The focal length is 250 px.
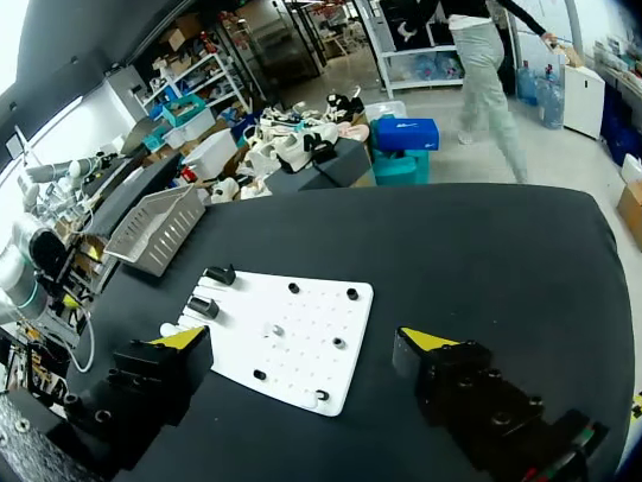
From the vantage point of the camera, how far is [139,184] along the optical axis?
125.0 cm

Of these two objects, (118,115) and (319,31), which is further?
(319,31)

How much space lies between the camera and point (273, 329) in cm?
28.7

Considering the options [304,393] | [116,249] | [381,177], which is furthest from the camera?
[381,177]

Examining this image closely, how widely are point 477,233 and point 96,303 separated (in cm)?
97.0

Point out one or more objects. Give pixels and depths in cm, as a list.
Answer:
- board (299, 350): 26.7 cm
- grey box (158, 227): 46.4 cm

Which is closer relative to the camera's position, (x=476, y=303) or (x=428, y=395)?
(x=428, y=395)

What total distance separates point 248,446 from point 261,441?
0.066ft

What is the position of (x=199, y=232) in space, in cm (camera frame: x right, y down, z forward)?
(-28.2, -2.1, 53.7)

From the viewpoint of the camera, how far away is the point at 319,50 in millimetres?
4174

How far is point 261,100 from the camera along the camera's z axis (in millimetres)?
3326

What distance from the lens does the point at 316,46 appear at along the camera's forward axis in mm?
4120

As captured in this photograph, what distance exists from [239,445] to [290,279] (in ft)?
0.77

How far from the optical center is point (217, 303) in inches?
14.12

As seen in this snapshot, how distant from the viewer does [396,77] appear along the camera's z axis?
2.51m

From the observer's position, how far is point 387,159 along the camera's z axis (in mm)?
1224

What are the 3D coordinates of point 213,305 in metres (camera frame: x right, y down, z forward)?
(-0.151, 0.092, 0.321)

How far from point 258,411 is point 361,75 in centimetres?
455.3
